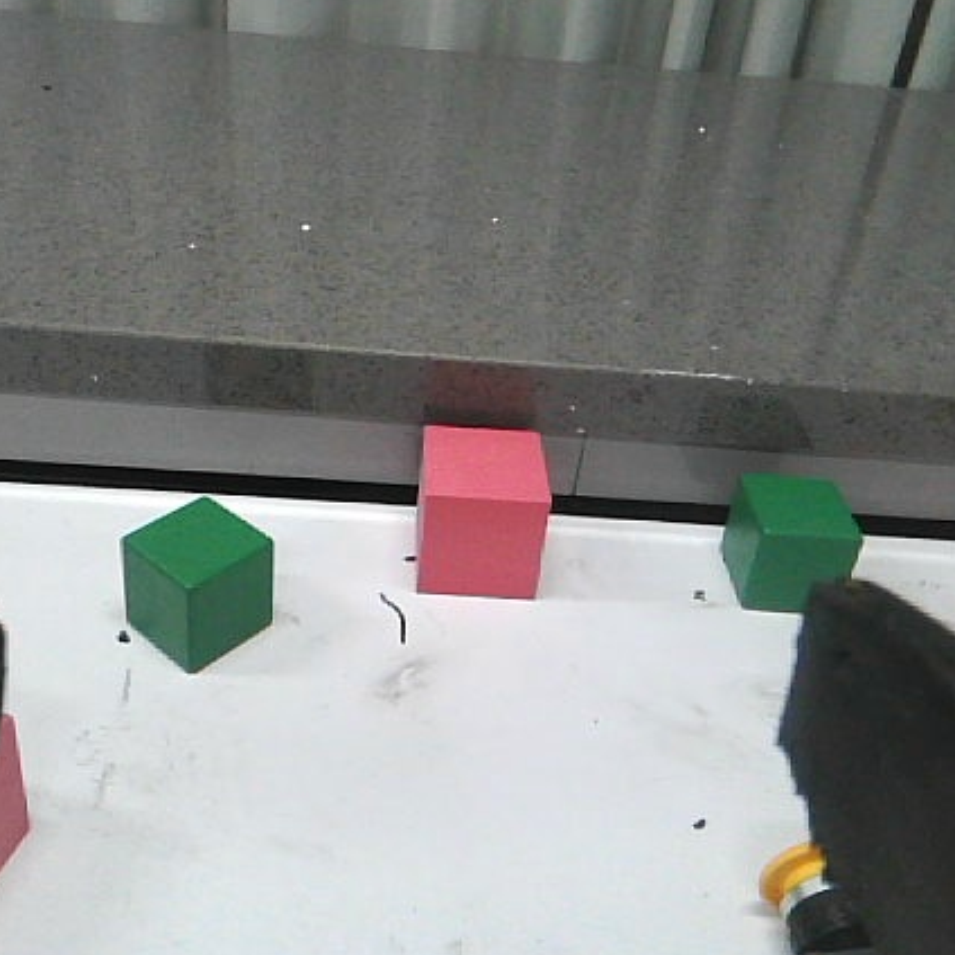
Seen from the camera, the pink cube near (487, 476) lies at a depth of 521mm.
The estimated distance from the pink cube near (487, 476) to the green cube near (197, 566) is 141mm.
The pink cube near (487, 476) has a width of 59mm.
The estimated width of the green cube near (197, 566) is 72mm.
